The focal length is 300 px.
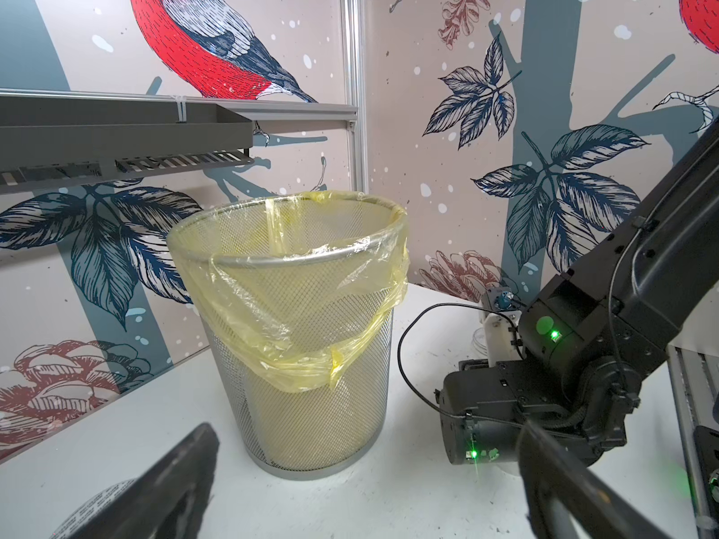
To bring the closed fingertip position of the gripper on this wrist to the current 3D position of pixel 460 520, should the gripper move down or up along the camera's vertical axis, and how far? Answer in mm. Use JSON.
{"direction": "down", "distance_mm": 204}

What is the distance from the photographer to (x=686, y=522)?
317 mm

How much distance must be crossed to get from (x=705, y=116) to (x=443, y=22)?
0.459 meters

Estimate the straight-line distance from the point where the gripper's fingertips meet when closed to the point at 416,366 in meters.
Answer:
0.471

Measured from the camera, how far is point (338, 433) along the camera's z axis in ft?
1.171

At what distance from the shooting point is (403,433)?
425 millimetres

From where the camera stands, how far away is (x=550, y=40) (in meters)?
0.503

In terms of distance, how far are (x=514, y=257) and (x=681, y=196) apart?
508mm

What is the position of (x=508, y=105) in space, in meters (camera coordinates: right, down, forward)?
(0.289, -0.296, 0.574)

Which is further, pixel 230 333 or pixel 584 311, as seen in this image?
pixel 230 333

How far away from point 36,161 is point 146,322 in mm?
327

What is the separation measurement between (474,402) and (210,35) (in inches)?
27.04

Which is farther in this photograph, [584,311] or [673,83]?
[673,83]

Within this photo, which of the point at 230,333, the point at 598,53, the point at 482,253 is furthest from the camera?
the point at 482,253

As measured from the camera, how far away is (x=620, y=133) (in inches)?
19.09

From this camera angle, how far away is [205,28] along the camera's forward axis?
1.766 ft

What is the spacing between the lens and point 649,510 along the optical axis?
0.328 meters

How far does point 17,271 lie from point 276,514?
1.528ft

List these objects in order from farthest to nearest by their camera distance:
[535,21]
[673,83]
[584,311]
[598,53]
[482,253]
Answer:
[482,253] → [535,21] → [598,53] → [673,83] → [584,311]

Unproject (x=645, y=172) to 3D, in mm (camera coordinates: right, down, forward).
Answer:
(467, -148, 482)

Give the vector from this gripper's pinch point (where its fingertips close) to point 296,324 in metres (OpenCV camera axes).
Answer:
(-0.058, -0.003, 0.177)

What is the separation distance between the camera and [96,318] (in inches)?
19.92

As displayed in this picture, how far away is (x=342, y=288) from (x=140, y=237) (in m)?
0.456

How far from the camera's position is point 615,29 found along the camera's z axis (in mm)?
450

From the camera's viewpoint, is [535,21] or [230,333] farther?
[535,21]

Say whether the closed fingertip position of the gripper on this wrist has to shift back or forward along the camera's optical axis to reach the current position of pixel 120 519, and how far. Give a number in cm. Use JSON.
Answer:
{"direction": "back", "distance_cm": 3.3}

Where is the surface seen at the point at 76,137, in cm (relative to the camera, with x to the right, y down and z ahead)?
(-29.7, -13.0, 32.0)
